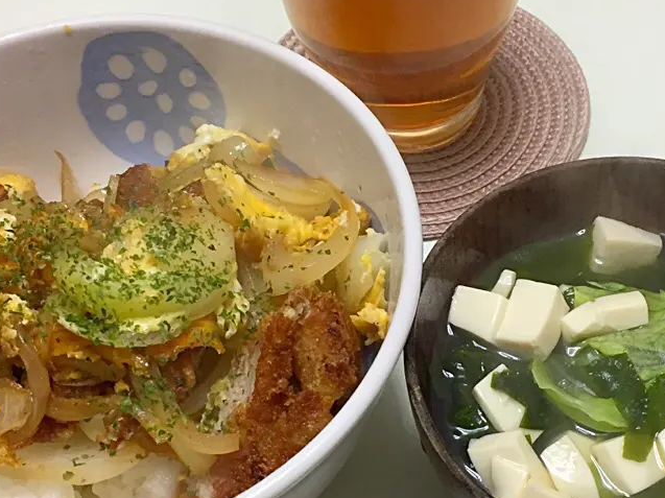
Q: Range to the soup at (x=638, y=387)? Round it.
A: Maybe 34 centimetres.
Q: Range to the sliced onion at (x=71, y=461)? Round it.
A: Maybe 33 centimetres.
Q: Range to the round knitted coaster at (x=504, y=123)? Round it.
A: Maybe 43 centimetres.
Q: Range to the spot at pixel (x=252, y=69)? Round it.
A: Maybe 37 centimetres.
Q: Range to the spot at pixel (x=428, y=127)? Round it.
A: Maybe 42 centimetres.
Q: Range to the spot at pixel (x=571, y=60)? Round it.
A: Maybe 45 centimetres.
